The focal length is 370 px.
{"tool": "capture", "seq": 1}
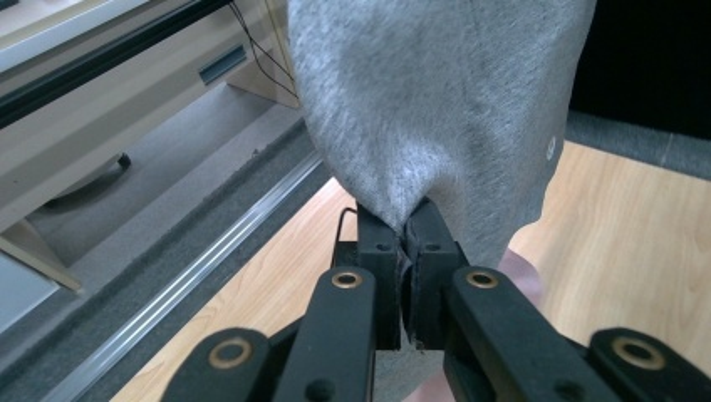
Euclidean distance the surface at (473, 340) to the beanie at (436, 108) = 2.5 inches.
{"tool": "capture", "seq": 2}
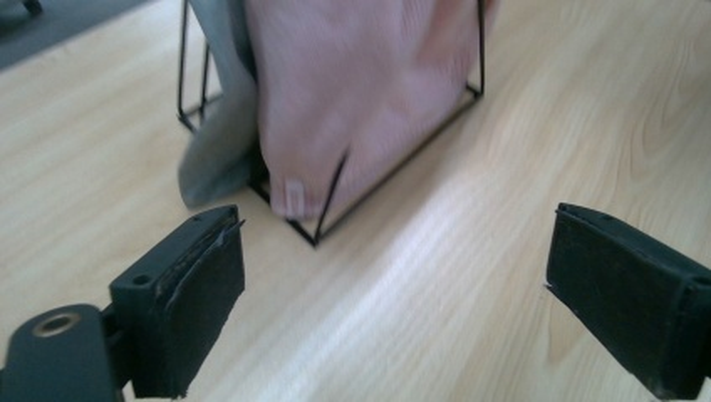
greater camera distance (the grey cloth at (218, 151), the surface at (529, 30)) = The surface at (529, 30).
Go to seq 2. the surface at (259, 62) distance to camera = 6.2 inches.
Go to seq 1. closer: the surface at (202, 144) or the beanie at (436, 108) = The beanie at (436, 108).
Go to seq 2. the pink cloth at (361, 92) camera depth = 6.1 inches.
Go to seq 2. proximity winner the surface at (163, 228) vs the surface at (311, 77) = The surface at (311, 77).
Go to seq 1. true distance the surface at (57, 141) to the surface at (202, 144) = 25.6 inches.
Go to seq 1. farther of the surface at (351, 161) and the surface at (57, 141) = The surface at (57, 141).
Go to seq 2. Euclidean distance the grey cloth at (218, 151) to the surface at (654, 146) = 12.4 inches.
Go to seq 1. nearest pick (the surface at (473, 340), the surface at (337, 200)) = The surface at (473, 340).
